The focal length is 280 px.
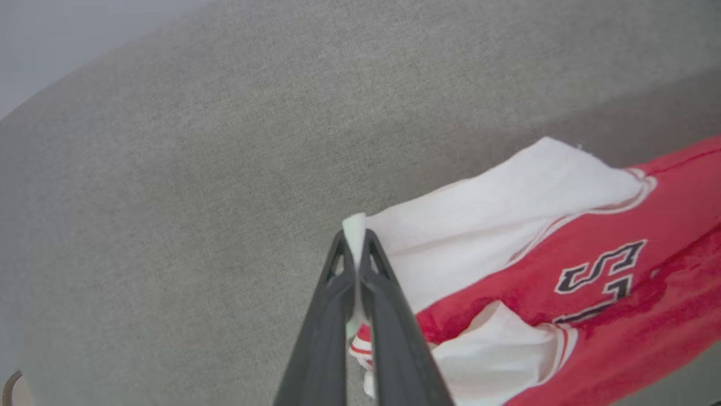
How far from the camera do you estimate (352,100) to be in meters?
0.213

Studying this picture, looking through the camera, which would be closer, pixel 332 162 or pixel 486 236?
pixel 486 236

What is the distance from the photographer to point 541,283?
0.180 m

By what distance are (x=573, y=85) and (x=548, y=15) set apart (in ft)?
0.207

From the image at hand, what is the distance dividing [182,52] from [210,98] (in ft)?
0.164

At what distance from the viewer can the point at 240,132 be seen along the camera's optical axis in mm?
214

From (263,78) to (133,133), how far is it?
116mm

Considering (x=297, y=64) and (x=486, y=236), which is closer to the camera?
(x=486, y=236)

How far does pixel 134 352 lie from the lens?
205 millimetres

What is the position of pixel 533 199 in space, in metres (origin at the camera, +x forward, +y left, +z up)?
(0.162, -0.105, -0.004)

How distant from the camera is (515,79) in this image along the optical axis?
8.35 inches

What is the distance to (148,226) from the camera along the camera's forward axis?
21.1 cm

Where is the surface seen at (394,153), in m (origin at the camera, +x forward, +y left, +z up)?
(0.209, -0.028, 0.030)

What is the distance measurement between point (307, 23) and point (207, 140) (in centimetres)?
12.4

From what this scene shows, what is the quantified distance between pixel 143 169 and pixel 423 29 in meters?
0.249

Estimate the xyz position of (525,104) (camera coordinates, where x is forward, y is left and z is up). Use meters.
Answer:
(0.210, -0.131, 0.069)

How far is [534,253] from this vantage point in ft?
0.577

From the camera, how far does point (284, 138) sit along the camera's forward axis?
8.37 inches

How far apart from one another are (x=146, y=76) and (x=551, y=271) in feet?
1.121

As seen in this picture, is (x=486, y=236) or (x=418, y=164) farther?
(x=418, y=164)

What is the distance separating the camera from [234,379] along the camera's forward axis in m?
0.200
